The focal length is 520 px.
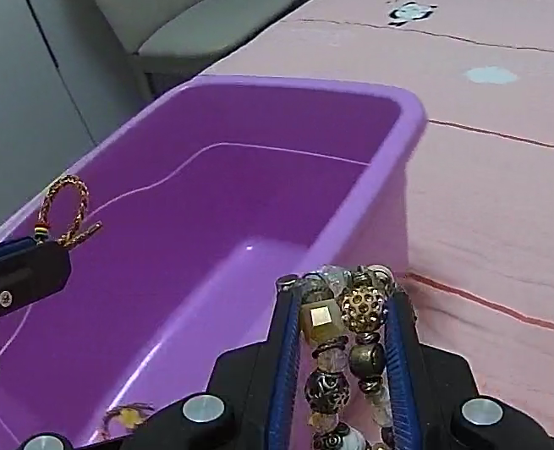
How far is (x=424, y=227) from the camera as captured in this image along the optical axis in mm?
512

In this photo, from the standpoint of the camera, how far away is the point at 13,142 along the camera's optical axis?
142.1cm

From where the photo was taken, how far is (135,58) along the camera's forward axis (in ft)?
4.555

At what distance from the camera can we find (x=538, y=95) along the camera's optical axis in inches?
24.57

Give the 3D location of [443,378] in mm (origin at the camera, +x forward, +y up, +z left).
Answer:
(87, -28, -29)

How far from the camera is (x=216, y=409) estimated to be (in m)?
0.080

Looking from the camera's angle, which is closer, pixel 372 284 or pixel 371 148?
pixel 372 284

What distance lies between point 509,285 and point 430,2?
0.739m

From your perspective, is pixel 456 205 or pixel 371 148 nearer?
pixel 371 148

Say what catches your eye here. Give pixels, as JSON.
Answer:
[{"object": "beaded bracelet", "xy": [351, 350]}, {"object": "small bracelet", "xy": [126, 414]}]

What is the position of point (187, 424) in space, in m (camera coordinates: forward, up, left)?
(0.077, -0.031, 0.015)

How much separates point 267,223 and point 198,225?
0.072 m

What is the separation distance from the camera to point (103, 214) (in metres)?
0.431

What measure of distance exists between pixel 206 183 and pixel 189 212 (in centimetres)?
3.3

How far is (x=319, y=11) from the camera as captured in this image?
104.8 cm

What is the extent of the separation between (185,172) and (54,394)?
0.784 ft

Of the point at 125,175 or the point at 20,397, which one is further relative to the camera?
the point at 125,175

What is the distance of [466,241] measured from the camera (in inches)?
18.90
